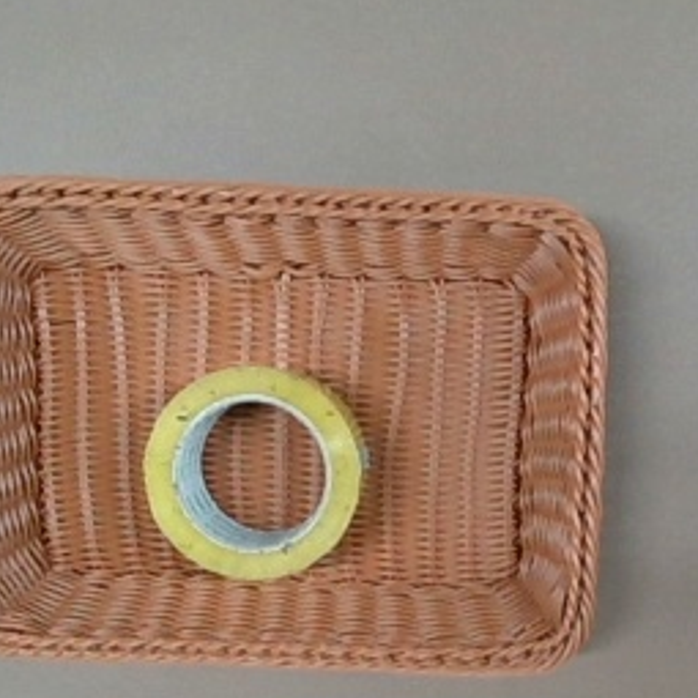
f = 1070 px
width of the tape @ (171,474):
0.113m
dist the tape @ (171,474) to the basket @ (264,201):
0.150m
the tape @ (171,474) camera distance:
0.559m
